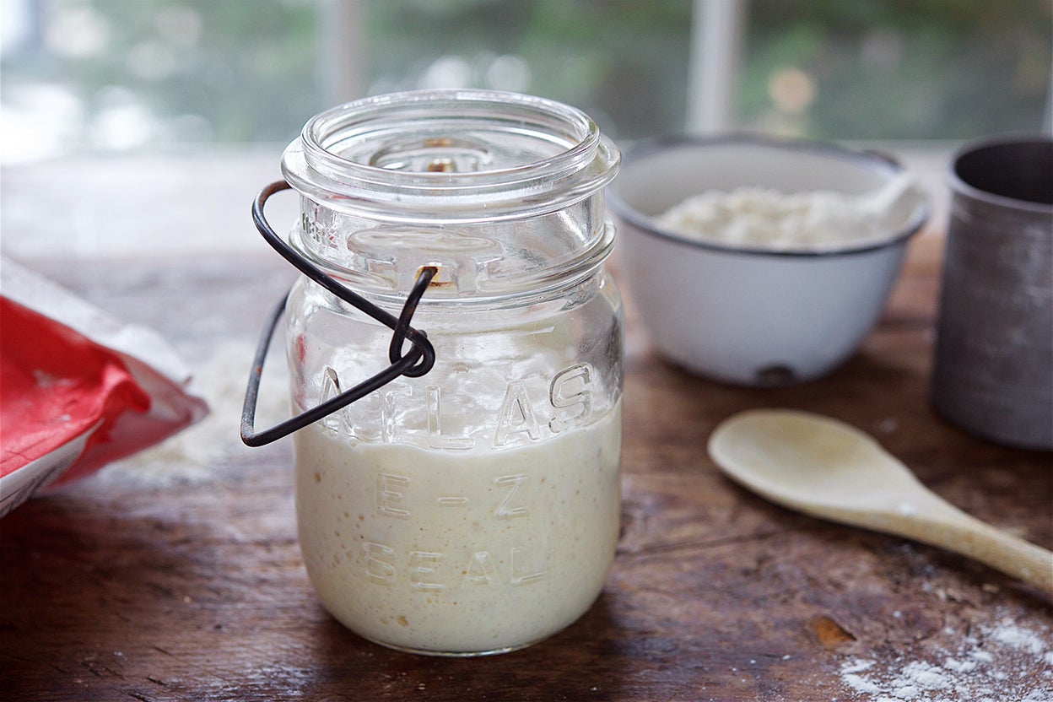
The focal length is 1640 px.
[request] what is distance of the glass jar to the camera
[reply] 430 millimetres
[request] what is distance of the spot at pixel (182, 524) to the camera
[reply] 515 millimetres
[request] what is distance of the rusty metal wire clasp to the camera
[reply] 406 millimetres
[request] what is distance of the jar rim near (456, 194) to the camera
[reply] 402 millimetres
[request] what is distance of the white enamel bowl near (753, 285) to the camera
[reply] 582 millimetres
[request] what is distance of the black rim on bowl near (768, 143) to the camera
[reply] 672 millimetres
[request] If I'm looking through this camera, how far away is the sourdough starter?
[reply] 433 millimetres
